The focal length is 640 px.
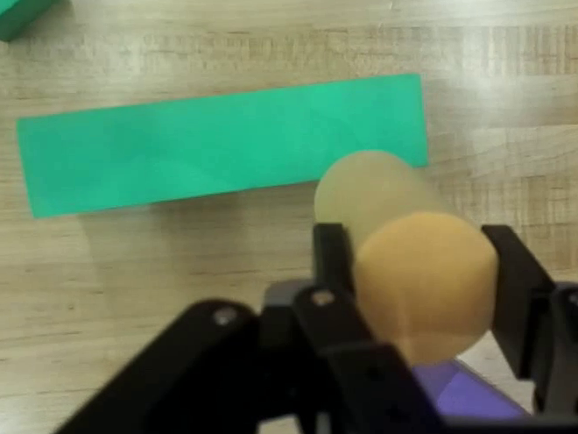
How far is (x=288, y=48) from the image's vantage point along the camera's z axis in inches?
12.34

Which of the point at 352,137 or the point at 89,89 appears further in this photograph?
the point at 89,89

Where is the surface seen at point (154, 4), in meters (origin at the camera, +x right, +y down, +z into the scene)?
(-0.063, -0.100, 0.301)

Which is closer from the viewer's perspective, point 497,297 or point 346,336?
point 346,336

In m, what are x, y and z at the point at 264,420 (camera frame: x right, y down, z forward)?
(-0.005, 0.038, 0.121)

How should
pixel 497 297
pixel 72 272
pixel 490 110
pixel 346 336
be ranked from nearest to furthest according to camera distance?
pixel 346 336 → pixel 497 297 → pixel 72 272 → pixel 490 110

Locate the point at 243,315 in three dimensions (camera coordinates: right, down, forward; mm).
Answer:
(-8, 18, 118)

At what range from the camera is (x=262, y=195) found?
1.049 ft

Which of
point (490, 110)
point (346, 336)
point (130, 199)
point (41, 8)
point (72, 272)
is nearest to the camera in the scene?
point (346, 336)

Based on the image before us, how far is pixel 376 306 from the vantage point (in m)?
0.151

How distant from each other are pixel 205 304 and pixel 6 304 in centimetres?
22.6

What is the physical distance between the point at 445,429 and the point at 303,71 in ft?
0.828

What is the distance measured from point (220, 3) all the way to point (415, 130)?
0.400 feet

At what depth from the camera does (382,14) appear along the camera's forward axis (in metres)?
0.318

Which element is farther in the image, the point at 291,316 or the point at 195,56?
the point at 195,56

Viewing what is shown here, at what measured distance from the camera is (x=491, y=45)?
1.076ft

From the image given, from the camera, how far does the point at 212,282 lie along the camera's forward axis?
1.057ft

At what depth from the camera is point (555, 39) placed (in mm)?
333

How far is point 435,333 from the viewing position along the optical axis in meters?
0.151

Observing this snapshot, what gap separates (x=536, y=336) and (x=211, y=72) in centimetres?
21.8

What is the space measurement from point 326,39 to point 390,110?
3.43 inches

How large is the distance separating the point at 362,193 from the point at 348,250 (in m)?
0.033

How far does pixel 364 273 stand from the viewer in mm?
150
